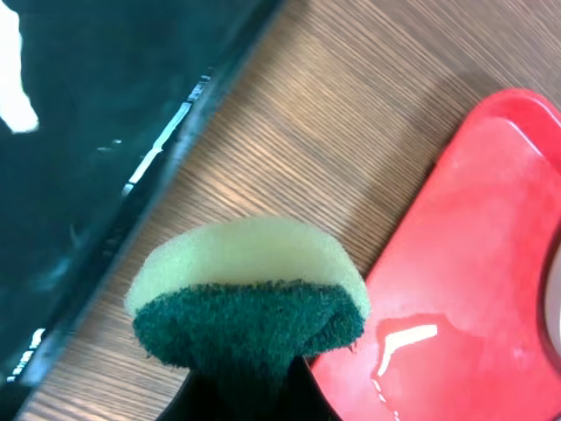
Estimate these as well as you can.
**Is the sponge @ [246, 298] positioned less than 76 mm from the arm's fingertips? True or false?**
true

